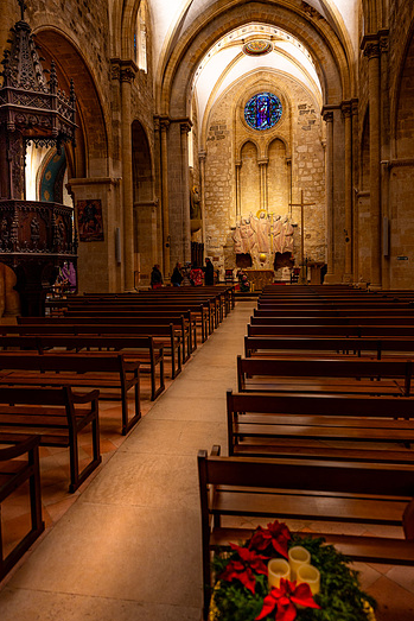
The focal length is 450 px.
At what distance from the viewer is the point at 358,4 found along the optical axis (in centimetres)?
1575

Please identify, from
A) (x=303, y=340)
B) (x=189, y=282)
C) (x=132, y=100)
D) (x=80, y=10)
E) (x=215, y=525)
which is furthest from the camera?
(x=189, y=282)

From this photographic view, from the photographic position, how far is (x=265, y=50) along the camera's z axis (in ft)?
77.0

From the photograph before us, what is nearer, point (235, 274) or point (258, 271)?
point (258, 271)

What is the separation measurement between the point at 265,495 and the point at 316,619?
0.88m

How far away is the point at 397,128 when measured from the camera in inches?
427

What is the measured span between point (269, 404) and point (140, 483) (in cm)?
118

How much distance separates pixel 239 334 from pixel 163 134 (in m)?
12.7

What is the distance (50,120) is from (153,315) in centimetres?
333

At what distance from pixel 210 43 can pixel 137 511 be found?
68.1ft

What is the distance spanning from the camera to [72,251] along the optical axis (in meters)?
7.29

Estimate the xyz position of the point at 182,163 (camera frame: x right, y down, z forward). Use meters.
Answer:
(-1.09, -6.42, 19.16)

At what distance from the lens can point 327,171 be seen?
18.4 m

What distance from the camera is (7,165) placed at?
649 cm

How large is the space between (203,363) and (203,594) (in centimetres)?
445

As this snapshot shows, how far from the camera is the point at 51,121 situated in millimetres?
6567

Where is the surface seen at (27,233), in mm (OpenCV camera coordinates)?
(-2648, -1145, 6577)

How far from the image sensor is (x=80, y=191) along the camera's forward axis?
42.3 ft

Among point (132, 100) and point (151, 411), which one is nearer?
point (151, 411)

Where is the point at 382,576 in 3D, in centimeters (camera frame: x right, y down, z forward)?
(81, 122, 212)

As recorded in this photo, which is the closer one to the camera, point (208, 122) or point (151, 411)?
point (151, 411)

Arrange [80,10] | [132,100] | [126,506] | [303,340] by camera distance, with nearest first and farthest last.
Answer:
[126,506] < [303,340] < [80,10] < [132,100]

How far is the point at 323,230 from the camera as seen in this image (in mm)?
26268
